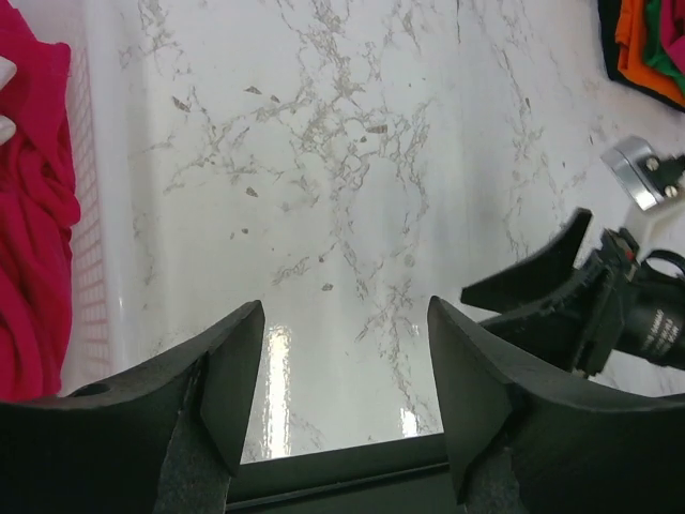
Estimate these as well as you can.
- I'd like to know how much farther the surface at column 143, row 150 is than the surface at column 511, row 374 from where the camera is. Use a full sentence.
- The depth of the surface at column 143, row 150 exceeds that of the surface at column 511, row 374 by 9.3 inches.
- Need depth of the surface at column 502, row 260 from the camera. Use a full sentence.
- The distance from the camera to the surface at column 502, row 260 is 18.7 inches.
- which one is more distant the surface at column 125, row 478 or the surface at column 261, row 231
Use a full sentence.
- Seen from the camera, of the surface at column 125, row 478 and the surface at column 261, row 231 the further one is the surface at column 261, row 231.
